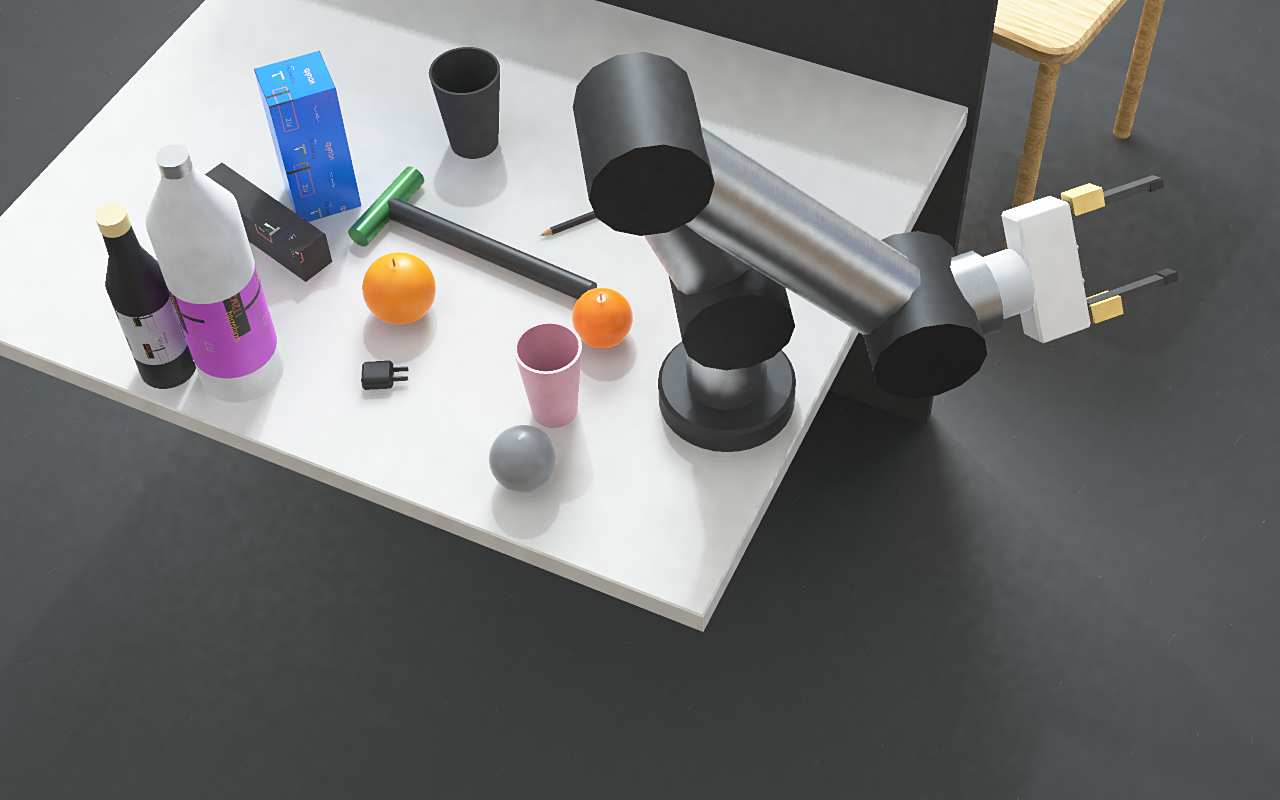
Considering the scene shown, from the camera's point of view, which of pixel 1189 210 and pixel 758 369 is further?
pixel 1189 210

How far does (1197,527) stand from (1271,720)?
0.976 ft

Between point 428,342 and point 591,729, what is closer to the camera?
point 428,342

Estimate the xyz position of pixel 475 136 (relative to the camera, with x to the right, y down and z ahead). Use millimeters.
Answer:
(-187, -300, 2013)

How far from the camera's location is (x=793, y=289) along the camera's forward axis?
1598mm

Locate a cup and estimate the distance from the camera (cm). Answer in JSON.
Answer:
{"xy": [544, 358], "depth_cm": 178.9}

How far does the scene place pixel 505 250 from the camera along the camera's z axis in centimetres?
192.1

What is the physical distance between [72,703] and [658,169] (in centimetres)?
127.9

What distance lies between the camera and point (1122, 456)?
8.216 feet

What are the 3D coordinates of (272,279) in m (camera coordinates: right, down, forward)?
(-0.403, -0.132, 1.939)

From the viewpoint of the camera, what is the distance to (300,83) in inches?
73.58

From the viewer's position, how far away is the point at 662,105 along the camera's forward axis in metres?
1.476

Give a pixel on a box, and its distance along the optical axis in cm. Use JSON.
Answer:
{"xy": [275, 226], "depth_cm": 192.5}

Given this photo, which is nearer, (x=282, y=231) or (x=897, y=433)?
(x=282, y=231)

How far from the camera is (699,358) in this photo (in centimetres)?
166.6

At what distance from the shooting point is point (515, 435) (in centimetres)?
171.4

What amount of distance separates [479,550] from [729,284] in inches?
36.72

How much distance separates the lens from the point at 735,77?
83.41 inches

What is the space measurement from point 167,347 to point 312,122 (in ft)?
0.947
